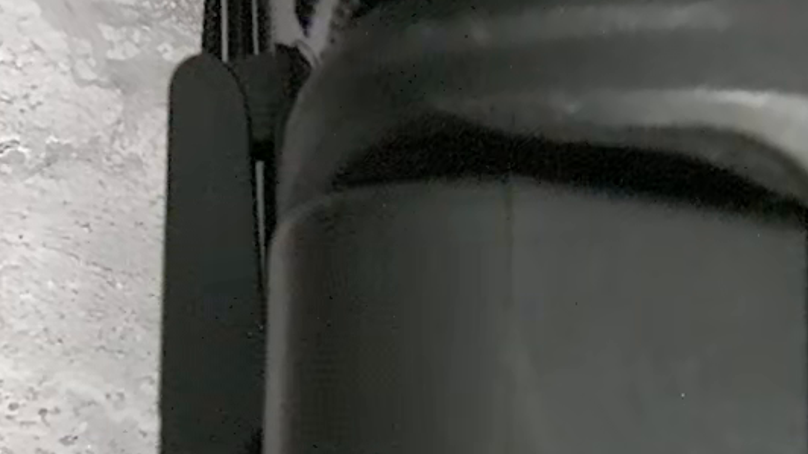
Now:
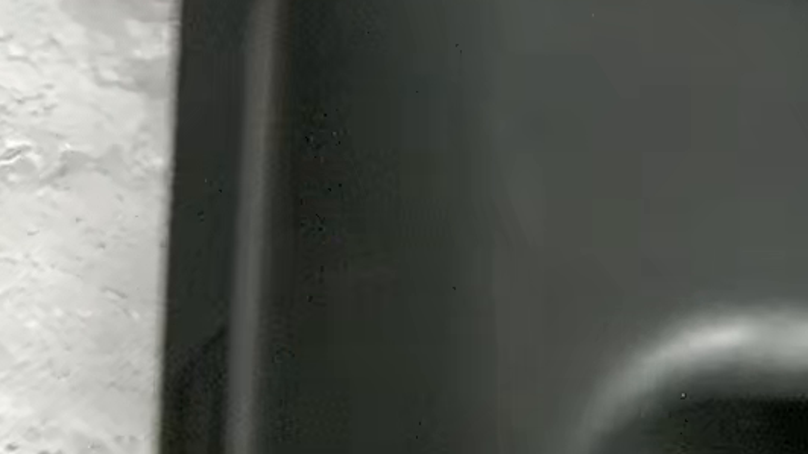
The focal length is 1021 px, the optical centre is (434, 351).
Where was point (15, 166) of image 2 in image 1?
[7, 158]
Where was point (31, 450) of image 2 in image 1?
[30, 408]
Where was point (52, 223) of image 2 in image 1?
[42, 208]
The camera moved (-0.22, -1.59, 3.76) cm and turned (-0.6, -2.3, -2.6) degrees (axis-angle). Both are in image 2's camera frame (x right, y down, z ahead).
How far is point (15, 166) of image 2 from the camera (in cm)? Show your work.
Same point in image 1: (7, 158)
Lens distortion: small, but non-square pixels can throw off triangulation
Depth ≈ 25.9 cm
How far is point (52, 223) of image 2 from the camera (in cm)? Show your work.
Same point in image 1: (42, 208)
Lens distortion: small, but non-square pixels can throw off triangulation
Depth ≈ 25.9 cm
